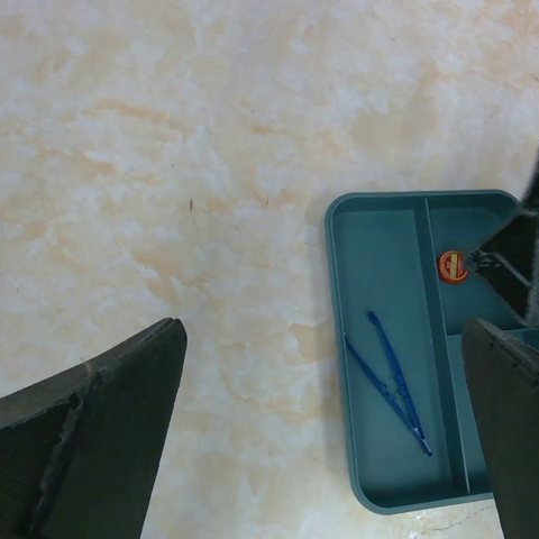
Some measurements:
[request] Assuming x increases rightward, does the teal tray @ column 391, row 229 have a smaller x-coordinate than the image's centre pixel?
[reply] no
[request] Where should a robot be, left or right of the teal tray @ column 391, row 229, to pull it away from the side edge of the picture it's nearest?
[reply] left
